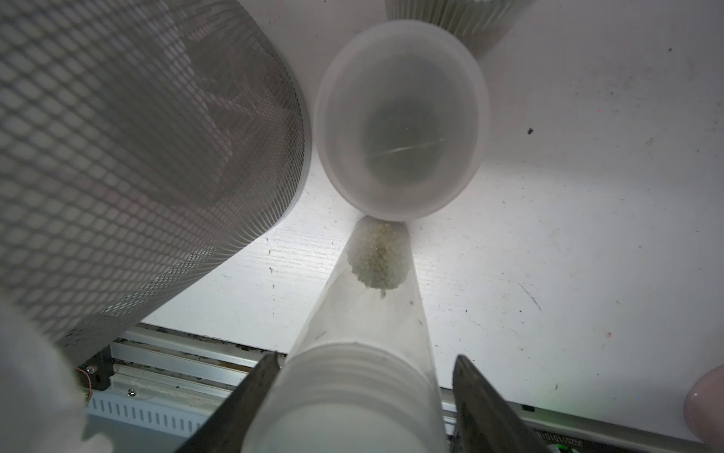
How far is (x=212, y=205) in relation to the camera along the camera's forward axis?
0.12 metres

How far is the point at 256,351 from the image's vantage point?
280 millimetres

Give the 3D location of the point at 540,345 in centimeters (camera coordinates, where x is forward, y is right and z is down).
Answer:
(24.1, 16.7, 10.7)

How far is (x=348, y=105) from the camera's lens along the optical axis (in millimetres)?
96

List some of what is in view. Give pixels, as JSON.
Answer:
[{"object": "wide jar", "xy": [399, 117]}]

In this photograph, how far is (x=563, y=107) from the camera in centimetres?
19.5

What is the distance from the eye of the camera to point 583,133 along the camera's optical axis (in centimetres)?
19.7

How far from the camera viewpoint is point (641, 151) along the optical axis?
196 millimetres

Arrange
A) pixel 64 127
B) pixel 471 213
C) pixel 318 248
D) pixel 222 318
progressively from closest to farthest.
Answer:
pixel 64 127 → pixel 471 213 → pixel 318 248 → pixel 222 318

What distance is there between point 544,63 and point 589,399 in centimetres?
29.2

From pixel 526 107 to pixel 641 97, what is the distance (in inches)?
3.17

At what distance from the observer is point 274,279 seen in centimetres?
25.6

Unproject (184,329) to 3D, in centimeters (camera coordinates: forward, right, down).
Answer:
(28.4, -20.2, 11.0)

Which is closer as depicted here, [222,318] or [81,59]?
[81,59]

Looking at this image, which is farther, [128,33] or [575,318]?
[575,318]

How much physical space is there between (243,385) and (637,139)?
0.29m

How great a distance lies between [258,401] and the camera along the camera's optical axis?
76 mm

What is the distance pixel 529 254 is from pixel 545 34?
0.16 m
